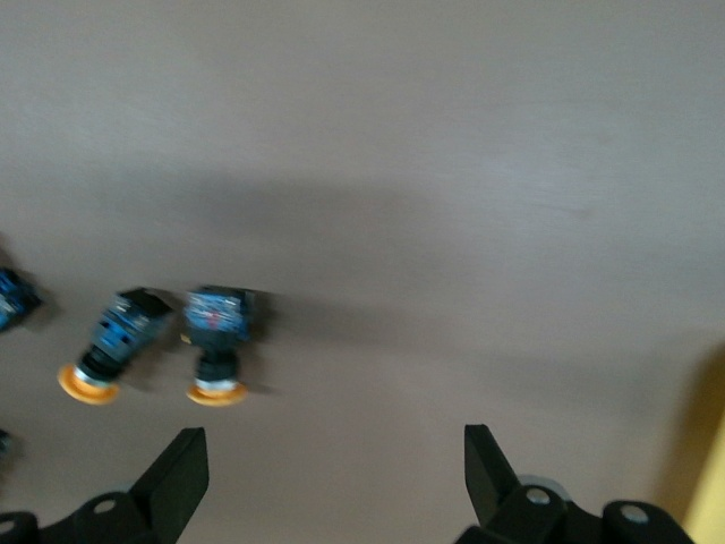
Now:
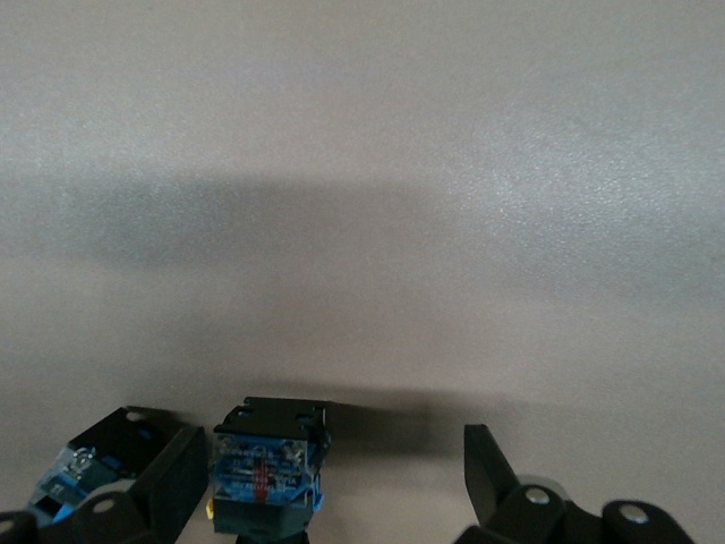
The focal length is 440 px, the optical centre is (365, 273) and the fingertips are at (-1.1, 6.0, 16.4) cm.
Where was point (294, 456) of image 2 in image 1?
[231, 307]
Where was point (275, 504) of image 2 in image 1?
[220, 330]
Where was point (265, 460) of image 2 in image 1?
[215, 308]
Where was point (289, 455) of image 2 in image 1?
[228, 306]
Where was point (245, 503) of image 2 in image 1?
[204, 329]
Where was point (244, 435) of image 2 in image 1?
[203, 295]
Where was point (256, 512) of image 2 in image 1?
[209, 334]
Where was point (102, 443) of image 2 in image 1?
[133, 299]
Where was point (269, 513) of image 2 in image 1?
[216, 335]
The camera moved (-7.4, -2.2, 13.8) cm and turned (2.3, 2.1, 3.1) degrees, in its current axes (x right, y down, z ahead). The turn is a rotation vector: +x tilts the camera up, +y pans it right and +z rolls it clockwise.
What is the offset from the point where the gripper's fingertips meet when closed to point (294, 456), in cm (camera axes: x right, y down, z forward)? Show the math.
In image 1: (231, 307)
Lens distortion: small
With the camera's turn undone = (231, 307) rotated by (-2.3, -2.1, -3.1) degrees = (215, 333)
Shift in y = 333 - 456 = -123 px
Pixels from centre = 333 - 273 = 60 px
Depth = (focal length * move down - pixels from centre * move ahead) / shift = (440 * (-2.2) - 60 * 13.8) / (-123) = (-968 - 828) / (-123) = -1796 / (-123) = 14.6 cm
Right of the camera = (x - centre x) * depth / focal length = (294 - 365) * 14.6 / 440 = -2.4 cm
Down from the camera = (y - centre y) * depth / focal length = (456 - 273) * 14.6 / 440 = 6.1 cm
From the fingertips = (right, down, depth) - fingertips = (-2.4, 6.1, 14.6) - (-1.1, 6.0, 16.4) = (-1.3, 0.1, -1.8) cm
Would the fingertips close on that exact spot? yes
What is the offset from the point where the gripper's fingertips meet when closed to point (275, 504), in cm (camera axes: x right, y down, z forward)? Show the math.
In image 1: (220, 330)
Lens distortion: small
With the camera's turn undone = (220, 330) rotated by (-2.3, -2.1, -3.1) degrees = (205, 357)
Shift in y = 357 - 504 = -147 px
Pixels from centre = 357 - 273 = 84 px
Depth = (focal length * move down - pixels from centre * move ahead) / shift = (440 * (-2.2) - 84 * 13.8) / (-147) = (-968 - 1159.2) / (-147) = -2127.2 / (-147) = 14.5 cm
Right of the camera = (x - centre x) * depth / focal length = (275 - 365) * 14.5 / 440 = -3.0 cm
Down from the camera = (y - centre y) * depth / focal length = (504 - 273) * 14.5 / 440 = 7.6 cm
From the fingertips = (right, down, depth) - fingertips = (-3.0, 7.6, 14.5) - (-1.1, 6.0, 16.4) = (-1.9, 1.6, -1.9) cm
Would the fingertips close on that exact spot? maybe
